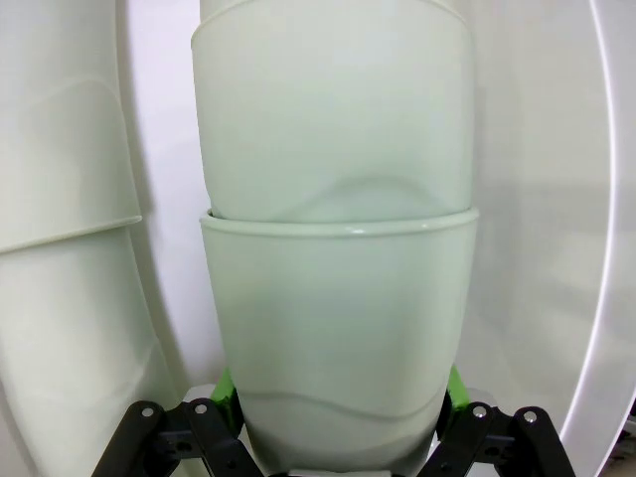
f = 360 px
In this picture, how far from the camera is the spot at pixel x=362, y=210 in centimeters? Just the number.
7.1
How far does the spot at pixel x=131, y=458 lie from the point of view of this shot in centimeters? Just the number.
7.5
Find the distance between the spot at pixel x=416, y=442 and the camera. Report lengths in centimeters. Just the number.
9.4
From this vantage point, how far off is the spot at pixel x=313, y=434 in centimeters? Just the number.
8.7
